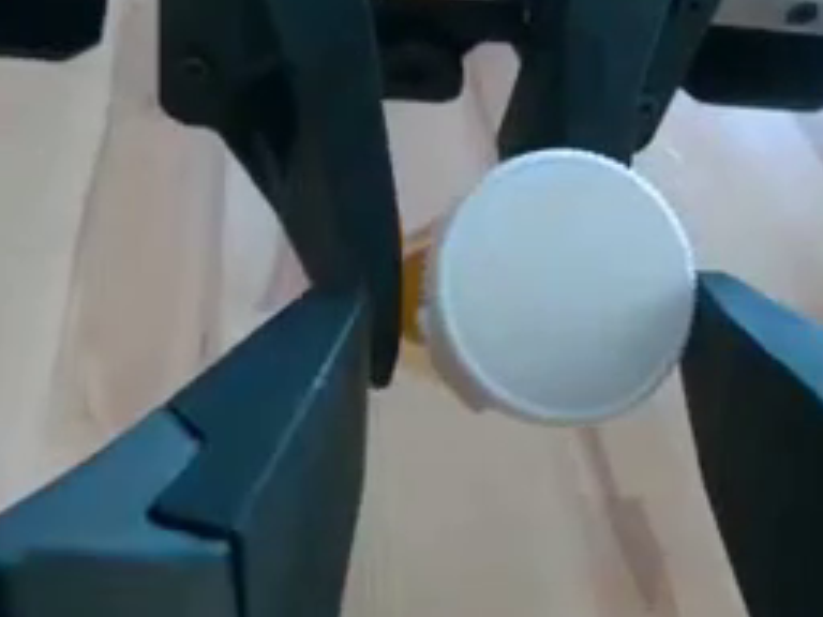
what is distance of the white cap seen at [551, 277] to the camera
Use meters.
I'd say 0.099 meters.

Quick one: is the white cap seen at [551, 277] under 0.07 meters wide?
yes

